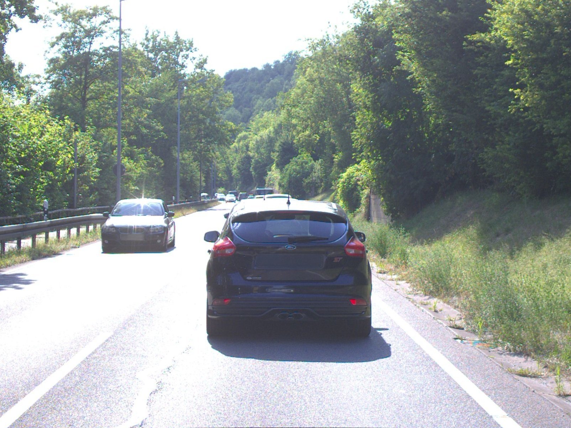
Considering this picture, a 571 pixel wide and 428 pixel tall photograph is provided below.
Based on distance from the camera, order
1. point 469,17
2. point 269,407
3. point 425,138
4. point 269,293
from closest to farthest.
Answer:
1. point 269,407
2. point 269,293
3. point 469,17
4. point 425,138

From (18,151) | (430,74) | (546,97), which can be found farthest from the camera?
(18,151)

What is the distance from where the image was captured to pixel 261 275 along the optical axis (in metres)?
12.5

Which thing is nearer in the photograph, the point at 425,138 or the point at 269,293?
the point at 269,293

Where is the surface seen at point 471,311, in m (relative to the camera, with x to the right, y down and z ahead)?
(2.37, 1.24, 15.54)

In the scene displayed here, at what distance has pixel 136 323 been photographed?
14.4 metres

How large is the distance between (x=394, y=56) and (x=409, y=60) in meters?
1.51

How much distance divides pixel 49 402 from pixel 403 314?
23.5 ft

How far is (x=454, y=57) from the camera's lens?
2933 centimetres

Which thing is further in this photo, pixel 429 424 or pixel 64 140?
pixel 64 140

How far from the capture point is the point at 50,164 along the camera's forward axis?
48.6m

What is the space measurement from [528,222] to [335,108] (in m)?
53.1

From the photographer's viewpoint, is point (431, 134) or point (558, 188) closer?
point (558, 188)

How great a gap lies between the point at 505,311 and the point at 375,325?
167cm

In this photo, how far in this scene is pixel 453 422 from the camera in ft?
27.1

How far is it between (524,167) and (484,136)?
2774mm

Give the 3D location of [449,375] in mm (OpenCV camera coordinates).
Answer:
(1390, 1361, 10367)

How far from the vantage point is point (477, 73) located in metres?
29.8

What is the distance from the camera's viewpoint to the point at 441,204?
38142 millimetres

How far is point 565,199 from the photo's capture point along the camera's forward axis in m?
27.0

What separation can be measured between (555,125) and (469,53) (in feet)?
22.5

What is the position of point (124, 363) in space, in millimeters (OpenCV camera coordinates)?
(-1457, 1351, 11091)

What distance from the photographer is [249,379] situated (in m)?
10.0
